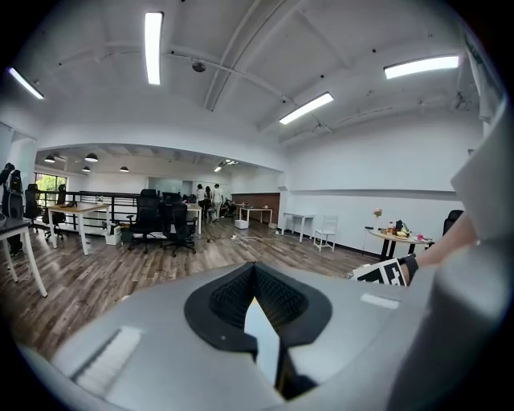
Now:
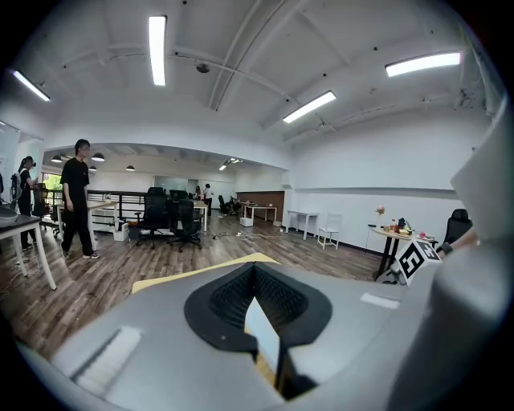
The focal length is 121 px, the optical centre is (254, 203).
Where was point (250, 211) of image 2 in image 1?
[245, 213]
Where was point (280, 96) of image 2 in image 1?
[277, 97]
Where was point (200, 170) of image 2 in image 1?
[195, 171]
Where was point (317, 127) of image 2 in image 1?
[313, 128]
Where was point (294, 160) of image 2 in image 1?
[290, 162]
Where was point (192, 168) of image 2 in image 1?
[186, 169]
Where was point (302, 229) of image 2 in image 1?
[298, 231]
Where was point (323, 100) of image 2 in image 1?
[320, 102]
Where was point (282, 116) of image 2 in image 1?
[278, 118]
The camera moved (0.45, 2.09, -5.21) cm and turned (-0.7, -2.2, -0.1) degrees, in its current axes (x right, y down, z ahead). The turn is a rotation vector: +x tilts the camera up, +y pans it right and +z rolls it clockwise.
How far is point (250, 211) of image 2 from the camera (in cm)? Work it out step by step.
Match in image 1: (245, 213)
Lens distortion: small
With the camera's turn undone = (245, 213) rotated by (0.7, 2.2, 0.1) degrees = (250, 211)
Shift in x = 250 - 250 = 0 px, too small to triangulate
Estimated depth ~ 629.0 cm
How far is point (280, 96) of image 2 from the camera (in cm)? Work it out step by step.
Match in image 1: (277, 97)
Lens distortion: too large to triangulate
Estimated depth ~ 229.0 cm
